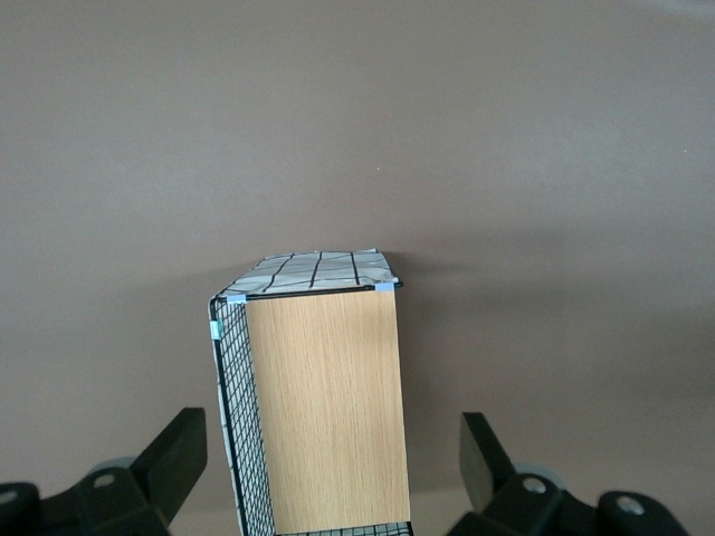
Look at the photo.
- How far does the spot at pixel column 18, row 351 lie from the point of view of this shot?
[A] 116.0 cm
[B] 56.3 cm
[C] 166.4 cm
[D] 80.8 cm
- [B] 56.3 cm
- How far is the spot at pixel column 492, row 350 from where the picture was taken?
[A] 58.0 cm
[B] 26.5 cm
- [A] 58.0 cm
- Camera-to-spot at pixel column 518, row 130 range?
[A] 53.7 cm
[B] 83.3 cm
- [A] 53.7 cm
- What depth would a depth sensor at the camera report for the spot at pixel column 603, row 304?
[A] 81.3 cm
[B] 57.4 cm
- [B] 57.4 cm
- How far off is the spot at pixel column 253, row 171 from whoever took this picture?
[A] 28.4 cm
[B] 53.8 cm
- [B] 53.8 cm
